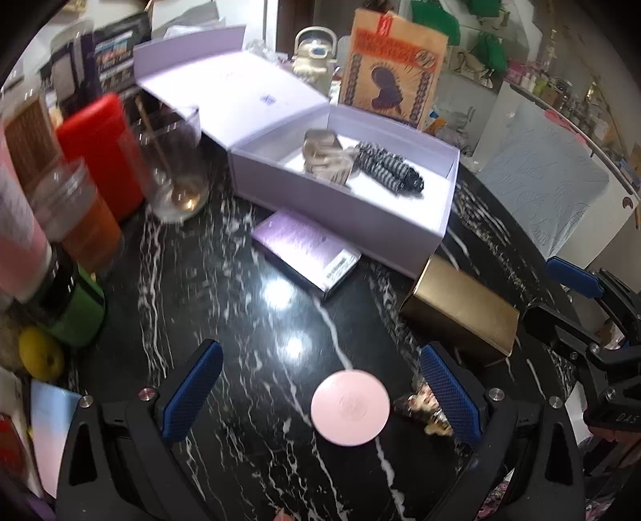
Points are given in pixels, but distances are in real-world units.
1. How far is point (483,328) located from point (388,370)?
My estimate is 81 mm.
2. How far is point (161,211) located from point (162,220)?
My estimate is 19 mm.
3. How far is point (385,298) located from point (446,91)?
My estimate is 2424 mm.
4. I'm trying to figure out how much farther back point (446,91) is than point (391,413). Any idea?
My estimate is 1422 mm.
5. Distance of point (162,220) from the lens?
Maybe 231 mm.
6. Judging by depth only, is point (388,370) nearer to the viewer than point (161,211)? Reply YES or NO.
YES
